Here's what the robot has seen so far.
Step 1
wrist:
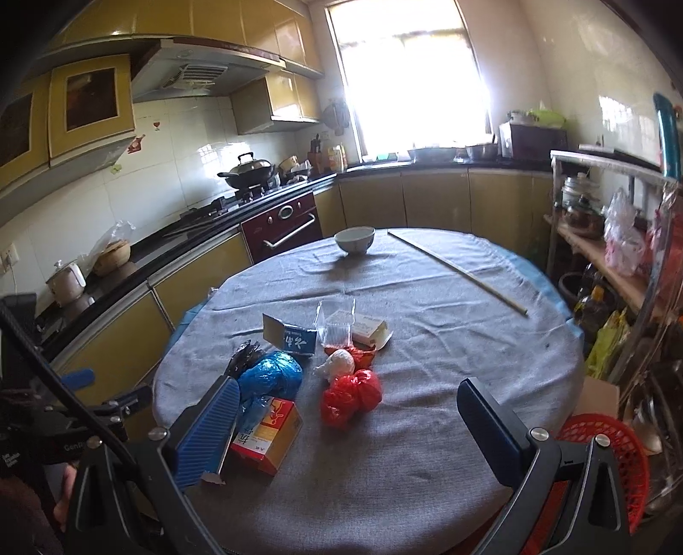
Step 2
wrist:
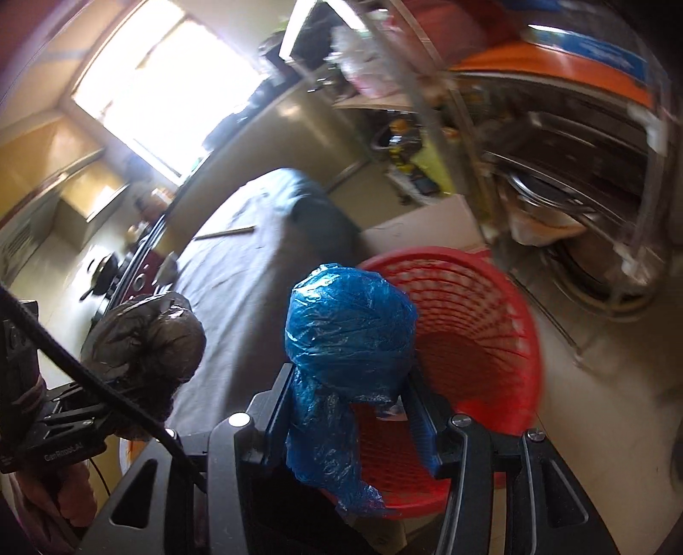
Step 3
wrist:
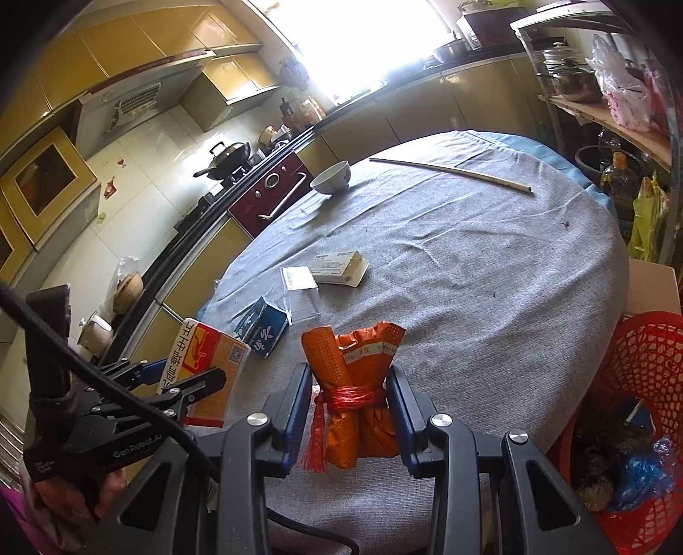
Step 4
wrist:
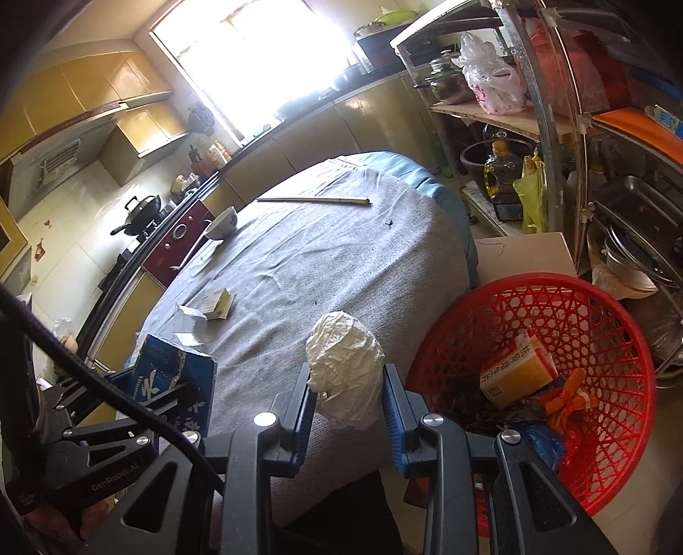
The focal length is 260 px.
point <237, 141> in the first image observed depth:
5 ft
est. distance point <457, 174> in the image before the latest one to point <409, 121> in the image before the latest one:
4 ft
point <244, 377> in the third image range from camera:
1 ft
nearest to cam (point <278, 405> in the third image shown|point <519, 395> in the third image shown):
point <278, 405> in the third image shown
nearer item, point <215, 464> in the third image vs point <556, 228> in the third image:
point <215, 464> in the third image
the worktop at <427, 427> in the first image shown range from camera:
1 ft
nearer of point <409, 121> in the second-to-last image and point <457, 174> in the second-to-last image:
point <457, 174> in the second-to-last image
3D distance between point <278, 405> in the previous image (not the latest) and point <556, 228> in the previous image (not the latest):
1 ft
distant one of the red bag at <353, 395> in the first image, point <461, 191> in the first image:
point <461, 191> in the first image
